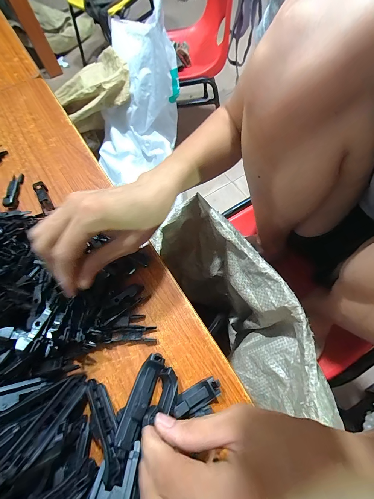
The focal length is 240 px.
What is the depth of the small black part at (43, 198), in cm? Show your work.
Edge pixels: (37, 182), (49, 213)
Actual size ≈ 4.3 cm
Size in the image = √((49 − 37)² + (213 − 182)²) = 33 px
Distance from the camera = focal length × actual size / size in the image = 240 × 4.3 / 33 = 31.3 cm
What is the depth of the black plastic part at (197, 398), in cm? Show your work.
Edge pixels: (173, 410), (220, 391)
Actual size ≈ 4.5 cm
Size in the image = √((220 − 173)² + (410 − 391)²) = 51 px
Distance from the camera = focal length × actual size / size in the image = 240 × 4.5 / 51 = 21.2 cm
